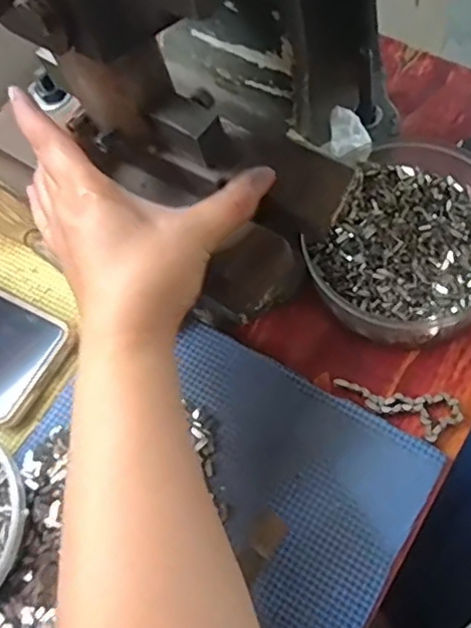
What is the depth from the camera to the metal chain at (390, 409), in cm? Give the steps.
Opposite edges: (333, 379), (439, 436)
Real span across the line of sight ≈ 7.5 cm
Apparent span = √((439 - 333)² + (436 - 379)²) = 120 px
Focal length ≈ 630 px
Distance = focal length × real span / apparent span = 630 × 7.5 / 120 = 39.4 cm
